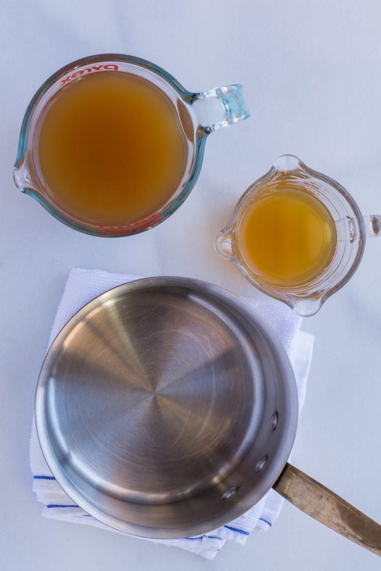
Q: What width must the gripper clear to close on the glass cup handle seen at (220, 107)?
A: About 2.7 centimeters across.
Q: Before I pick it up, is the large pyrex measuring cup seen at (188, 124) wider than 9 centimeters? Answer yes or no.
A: yes
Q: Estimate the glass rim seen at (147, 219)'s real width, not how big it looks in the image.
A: Approximately 12.8 centimeters.
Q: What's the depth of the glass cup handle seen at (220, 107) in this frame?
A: 56.6 centimeters, roughly.
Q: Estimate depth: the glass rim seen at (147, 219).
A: Somewhere near 58.9 centimeters.
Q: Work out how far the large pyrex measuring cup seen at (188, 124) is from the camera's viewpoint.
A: About 58.2 centimeters from the camera.
